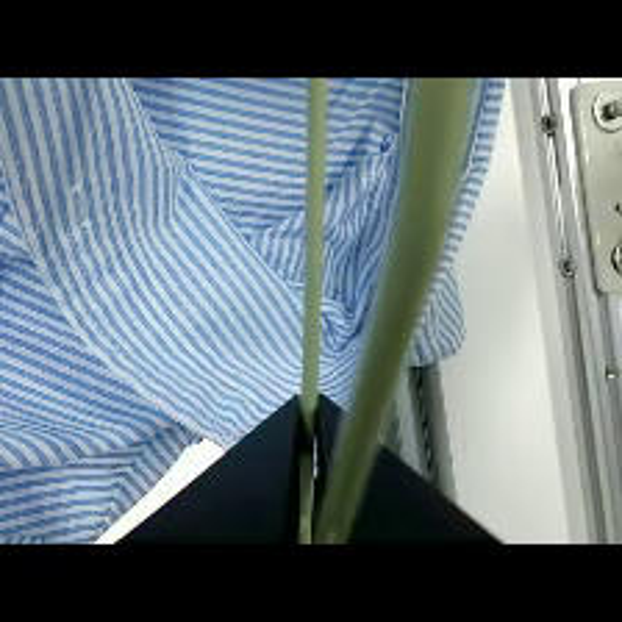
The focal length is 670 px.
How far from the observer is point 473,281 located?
12.12 inches

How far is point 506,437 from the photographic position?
0.316m

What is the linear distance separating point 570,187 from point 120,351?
8.65 inches

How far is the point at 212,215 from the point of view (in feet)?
0.747

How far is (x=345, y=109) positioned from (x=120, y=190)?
86 millimetres

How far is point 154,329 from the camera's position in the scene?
22.3 cm

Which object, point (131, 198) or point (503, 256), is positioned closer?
point (131, 198)

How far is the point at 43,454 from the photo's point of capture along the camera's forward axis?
0.691ft

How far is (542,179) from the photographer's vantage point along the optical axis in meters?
0.313

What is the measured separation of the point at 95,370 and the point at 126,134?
0.246 feet

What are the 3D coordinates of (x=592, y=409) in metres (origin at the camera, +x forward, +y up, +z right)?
(0.325, -0.043, 0.148)

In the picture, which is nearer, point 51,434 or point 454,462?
point 51,434

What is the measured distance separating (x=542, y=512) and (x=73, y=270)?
0.814 feet

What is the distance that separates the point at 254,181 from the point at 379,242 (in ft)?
0.167

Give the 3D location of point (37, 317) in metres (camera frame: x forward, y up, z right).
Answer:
(0.210, 0.001, -0.079)

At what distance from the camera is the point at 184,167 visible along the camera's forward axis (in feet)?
0.730

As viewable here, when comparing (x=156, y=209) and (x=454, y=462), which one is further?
(x=454, y=462)

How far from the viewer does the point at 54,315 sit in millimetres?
210

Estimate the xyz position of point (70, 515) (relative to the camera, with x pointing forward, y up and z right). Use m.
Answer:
(0.223, -0.065, -0.073)

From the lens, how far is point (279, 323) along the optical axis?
23.9 cm

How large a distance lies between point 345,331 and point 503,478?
128 millimetres
